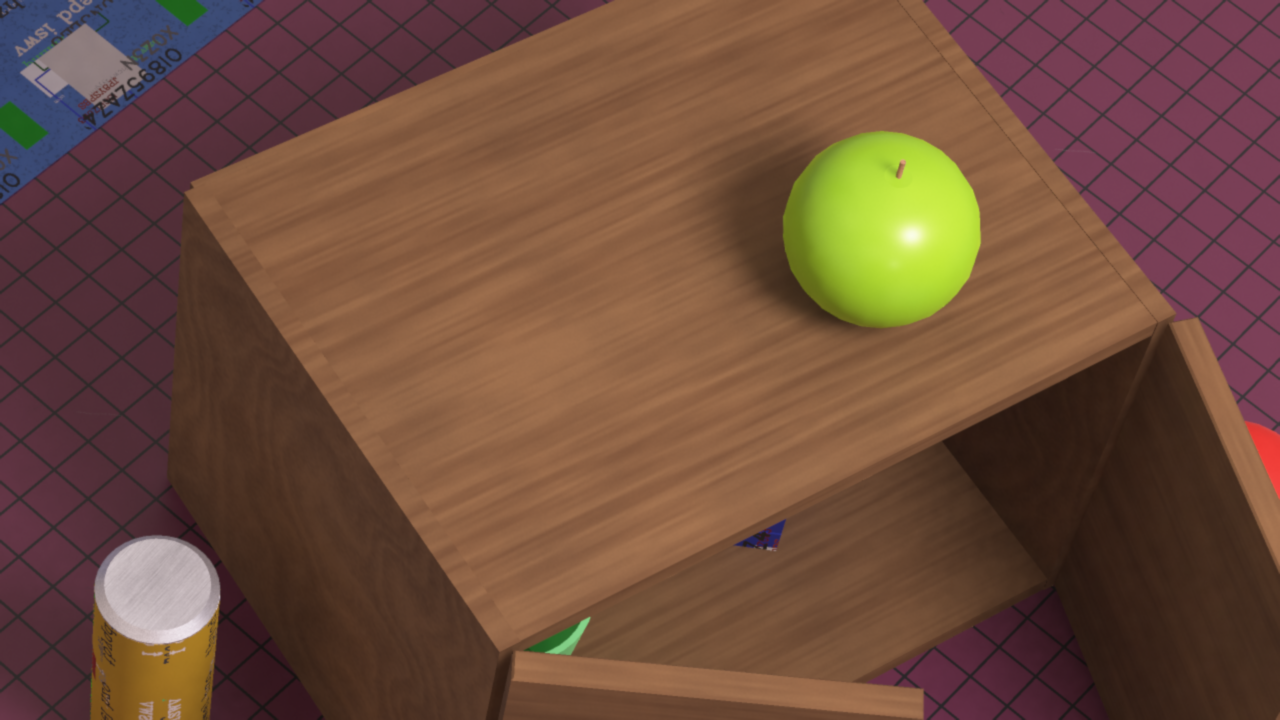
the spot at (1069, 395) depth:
1.8 m.
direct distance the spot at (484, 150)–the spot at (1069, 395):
0.3 m.
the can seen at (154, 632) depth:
1.7 m.
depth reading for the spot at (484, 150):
1.7 m.
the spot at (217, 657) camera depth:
1.8 m.
